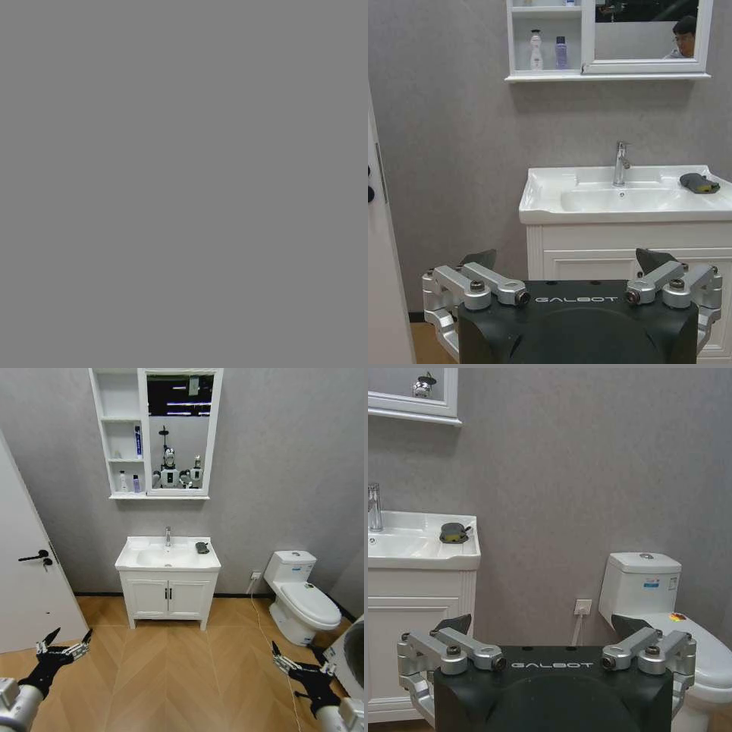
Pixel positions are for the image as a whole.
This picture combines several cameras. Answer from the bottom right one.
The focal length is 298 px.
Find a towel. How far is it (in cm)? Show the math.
Location: (455, 532)
Edge pixels: (440, 533), (466, 533)
Span in pixels = 466 - 440 = 26 px
Physical span ~ 10.4 cm
Distance = focal length * physical span / span in pixels = 298 * 10.4 / 26 = 119.2 cm
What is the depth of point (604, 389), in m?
1.27
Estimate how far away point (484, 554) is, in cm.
140.2
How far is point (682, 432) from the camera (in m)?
1.40
